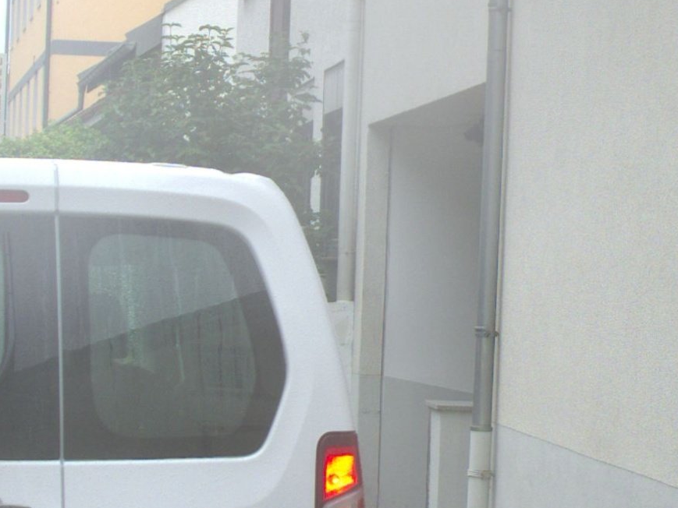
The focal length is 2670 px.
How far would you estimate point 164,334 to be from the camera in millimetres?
5865

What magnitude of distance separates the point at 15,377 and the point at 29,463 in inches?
7.4

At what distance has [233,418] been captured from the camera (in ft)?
19.2

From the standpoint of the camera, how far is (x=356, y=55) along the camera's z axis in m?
21.8

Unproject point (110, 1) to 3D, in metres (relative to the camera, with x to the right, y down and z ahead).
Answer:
(-4.63, -5.10, 54.17)

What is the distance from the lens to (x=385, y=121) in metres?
19.7

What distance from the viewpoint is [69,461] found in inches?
225

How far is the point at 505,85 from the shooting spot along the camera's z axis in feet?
48.1

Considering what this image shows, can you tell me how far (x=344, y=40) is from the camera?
22.8 metres

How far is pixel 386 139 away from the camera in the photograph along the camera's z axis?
1970 cm

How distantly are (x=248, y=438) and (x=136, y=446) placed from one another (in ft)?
0.86

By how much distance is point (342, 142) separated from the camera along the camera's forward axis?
74.0 feet

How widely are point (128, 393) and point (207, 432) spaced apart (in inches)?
7.6

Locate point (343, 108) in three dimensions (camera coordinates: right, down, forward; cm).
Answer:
(4, -122, 2273)

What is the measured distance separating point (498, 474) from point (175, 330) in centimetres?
813

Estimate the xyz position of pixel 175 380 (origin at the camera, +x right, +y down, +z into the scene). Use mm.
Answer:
(-360, 278, 5900)
